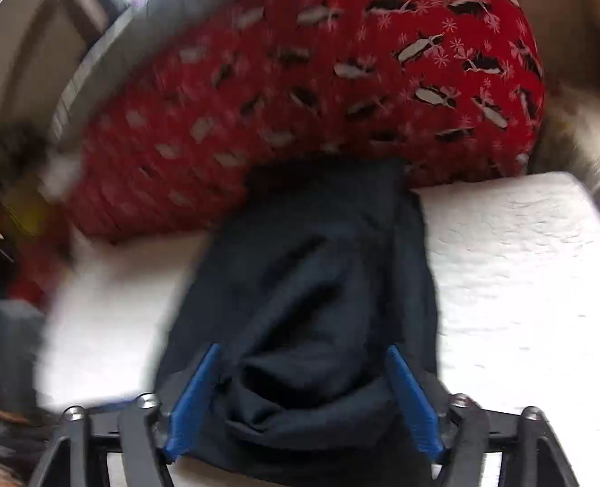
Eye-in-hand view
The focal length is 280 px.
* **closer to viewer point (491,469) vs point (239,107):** point (491,469)
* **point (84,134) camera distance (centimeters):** 30.4
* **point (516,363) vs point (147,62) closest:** point (516,363)
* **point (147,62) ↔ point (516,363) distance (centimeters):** 44.1
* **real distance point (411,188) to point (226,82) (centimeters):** 23.1
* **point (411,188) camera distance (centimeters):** 29.4
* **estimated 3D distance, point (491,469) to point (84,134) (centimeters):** 57.5
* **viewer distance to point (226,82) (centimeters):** 24.3
